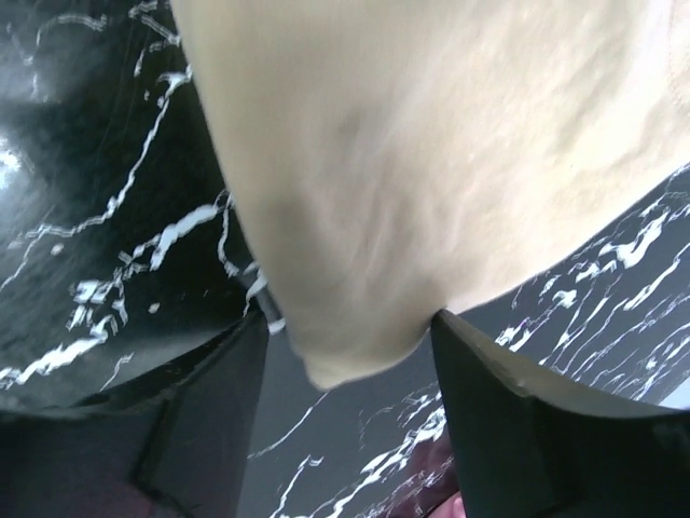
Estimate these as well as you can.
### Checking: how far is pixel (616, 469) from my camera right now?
2.0 inches

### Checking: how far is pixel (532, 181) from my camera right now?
6.1 inches

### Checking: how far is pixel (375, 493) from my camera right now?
9.6 inches

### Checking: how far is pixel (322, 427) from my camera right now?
7.7 inches

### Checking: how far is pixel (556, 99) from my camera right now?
5.7 inches

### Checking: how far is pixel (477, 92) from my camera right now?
5.3 inches

